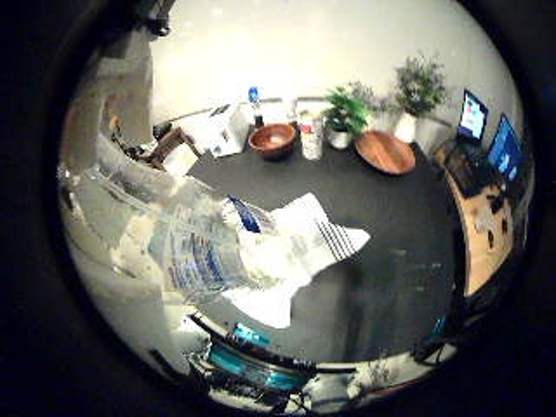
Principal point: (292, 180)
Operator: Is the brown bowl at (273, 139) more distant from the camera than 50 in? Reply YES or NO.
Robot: NO
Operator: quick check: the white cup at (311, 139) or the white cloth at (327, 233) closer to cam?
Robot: Closer: the white cloth
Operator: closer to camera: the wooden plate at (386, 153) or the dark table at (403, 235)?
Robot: The dark table.
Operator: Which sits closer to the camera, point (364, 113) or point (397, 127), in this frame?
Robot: The nearer one is point (364, 113).
